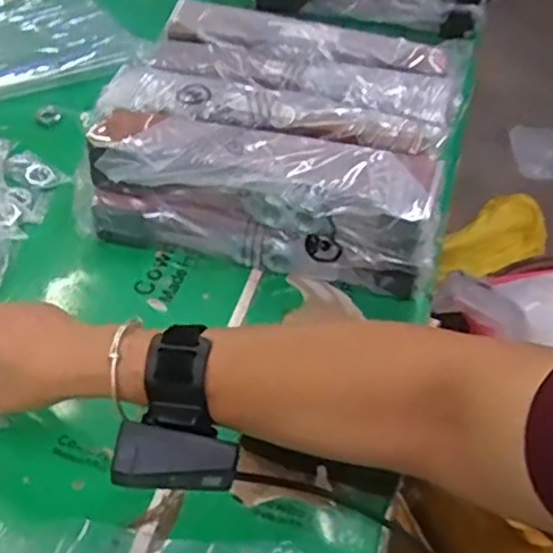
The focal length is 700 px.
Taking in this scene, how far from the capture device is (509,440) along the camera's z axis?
1.086 feet

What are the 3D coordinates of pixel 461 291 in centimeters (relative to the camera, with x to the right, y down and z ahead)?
(19.3, 1.6, 75.0)

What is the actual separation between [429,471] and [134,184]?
36.9cm

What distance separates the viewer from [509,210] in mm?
1122

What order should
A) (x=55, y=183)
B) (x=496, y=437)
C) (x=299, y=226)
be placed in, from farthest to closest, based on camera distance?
(x=55, y=183)
(x=299, y=226)
(x=496, y=437)

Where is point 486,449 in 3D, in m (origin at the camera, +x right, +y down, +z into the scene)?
(0.099, 0.082, 0.338)

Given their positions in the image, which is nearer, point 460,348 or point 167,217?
point 460,348

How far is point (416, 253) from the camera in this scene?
1.951ft

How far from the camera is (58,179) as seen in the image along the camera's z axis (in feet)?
2.251

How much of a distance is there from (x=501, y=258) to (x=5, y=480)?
0.862m

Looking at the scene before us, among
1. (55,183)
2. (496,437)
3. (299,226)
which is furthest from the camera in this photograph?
(55,183)

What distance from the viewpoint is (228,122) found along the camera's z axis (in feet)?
2.096

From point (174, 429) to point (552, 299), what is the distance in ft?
1.730

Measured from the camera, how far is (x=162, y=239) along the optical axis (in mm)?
633

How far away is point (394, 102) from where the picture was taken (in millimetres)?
674

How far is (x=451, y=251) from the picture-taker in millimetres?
1117

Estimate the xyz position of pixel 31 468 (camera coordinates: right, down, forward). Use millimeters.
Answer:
(-173, 135, 483)

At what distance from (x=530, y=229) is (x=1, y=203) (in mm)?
802

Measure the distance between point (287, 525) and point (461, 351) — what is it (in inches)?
7.86

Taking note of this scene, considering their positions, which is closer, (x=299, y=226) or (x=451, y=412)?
(x=451, y=412)

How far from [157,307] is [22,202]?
0.181 m

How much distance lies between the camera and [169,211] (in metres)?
0.620
